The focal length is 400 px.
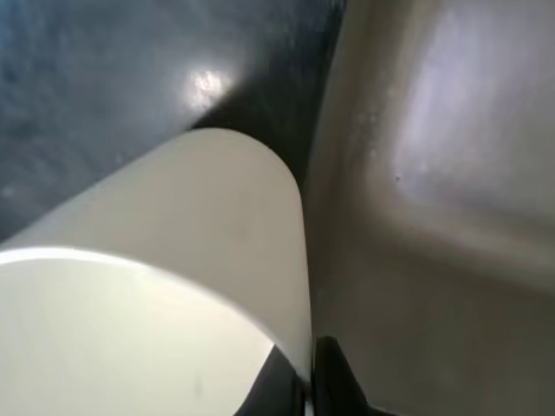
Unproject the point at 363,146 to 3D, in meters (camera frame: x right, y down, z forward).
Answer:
(0.029, -0.021, 0.134)

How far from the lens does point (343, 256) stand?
0.520 feet

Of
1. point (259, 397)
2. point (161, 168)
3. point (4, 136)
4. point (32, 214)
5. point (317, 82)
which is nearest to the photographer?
point (259, 397)

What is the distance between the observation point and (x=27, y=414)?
0.104 m

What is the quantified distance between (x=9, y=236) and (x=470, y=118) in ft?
0.698

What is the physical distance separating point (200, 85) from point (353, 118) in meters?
0.052

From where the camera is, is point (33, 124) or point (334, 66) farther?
point (33, 124)

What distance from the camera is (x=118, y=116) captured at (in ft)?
0.492

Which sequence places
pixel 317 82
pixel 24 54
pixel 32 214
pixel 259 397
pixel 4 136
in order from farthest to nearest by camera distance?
pixel 32 214 → pixel 4 136 → pixel 24 54 → pixel 317 82 → pixel 259 397

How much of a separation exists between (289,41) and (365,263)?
8.8cm

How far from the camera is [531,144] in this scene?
120mm

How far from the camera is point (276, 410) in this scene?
6.5 cm

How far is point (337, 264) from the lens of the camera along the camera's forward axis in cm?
16.1

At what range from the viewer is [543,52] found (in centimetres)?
10.6

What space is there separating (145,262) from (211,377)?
0.074 m

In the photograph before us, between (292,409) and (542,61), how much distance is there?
0.112 meters

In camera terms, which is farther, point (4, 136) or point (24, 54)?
point (4, 136)

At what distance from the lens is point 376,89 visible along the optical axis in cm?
12.3

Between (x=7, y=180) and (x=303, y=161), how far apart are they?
13.3 centimetres

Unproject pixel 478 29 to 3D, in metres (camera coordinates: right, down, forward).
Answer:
(0.056, -0.050, 0.108)

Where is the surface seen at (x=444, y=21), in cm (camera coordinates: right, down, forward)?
(4.7, -5.2, 10.9)

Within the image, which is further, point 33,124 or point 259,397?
point 33,124

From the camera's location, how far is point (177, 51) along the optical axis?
0.131 m
